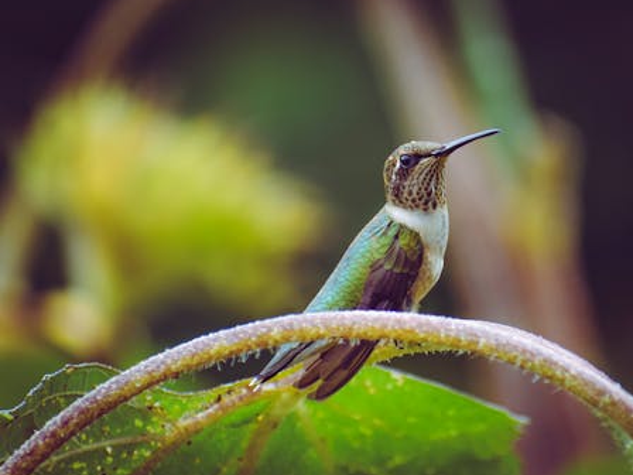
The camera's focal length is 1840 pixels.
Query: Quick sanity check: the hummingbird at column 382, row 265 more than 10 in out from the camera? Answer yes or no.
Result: yes
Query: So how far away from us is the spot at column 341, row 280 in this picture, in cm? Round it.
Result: 45 cm
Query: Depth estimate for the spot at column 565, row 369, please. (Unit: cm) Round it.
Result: 41 cm
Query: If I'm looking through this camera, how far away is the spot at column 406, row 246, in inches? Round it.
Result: 17 in
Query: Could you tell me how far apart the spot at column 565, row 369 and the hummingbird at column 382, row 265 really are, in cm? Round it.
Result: 5 cm
